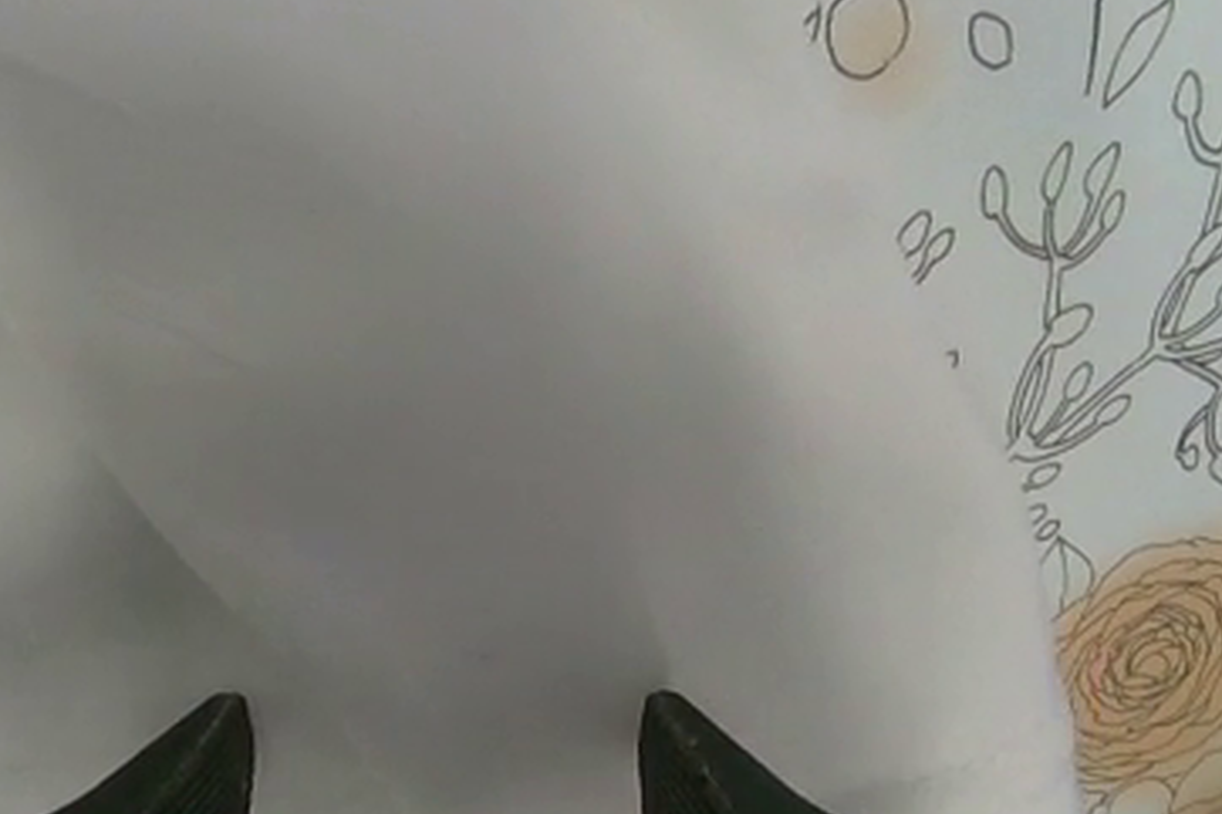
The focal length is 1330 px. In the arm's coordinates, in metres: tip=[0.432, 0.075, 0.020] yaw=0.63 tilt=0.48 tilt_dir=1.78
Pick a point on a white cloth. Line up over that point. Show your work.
White cloth: pixel (52, 231)
Where the gripper would land: (429, 686)
Offset right in the picture: about -0.036 m
Offset up in the picture: about 0.055 m
Picture right, in the arm's axes = (cos(yaw), sin(yaw)) = (cos(0.63), sin(0.63)) = (0.808, 0.589)
Picture up, in the arm's axes = (-sin(yaw), cos(yaw)) = (-0.589, 0.808)
Move = offset right * picture right + offset up * picture up = -0.036 * (0.808, 0.589) + 0.055 * (-0.589, 0.808) = (-0.061, 0.023) m
Target = tip + move = (0.432, 0.075) + (-0.061, 0.023) = (0.371, 0.098) m
Length of the move = sqrt((-0.061)^2 + 0.023^2) = 0.065 m
Lined up already (within 0.02 m)? 0.065 >= 0.02, so no
